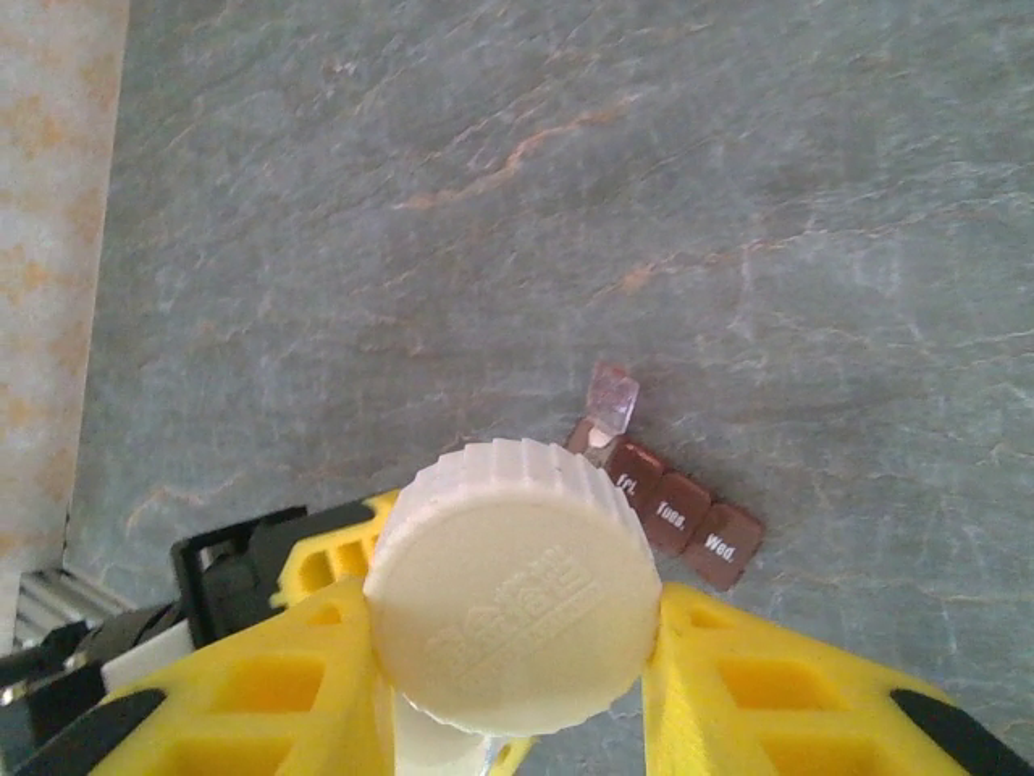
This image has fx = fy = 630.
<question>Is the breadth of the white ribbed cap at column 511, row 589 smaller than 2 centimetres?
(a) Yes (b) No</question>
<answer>b</answer>
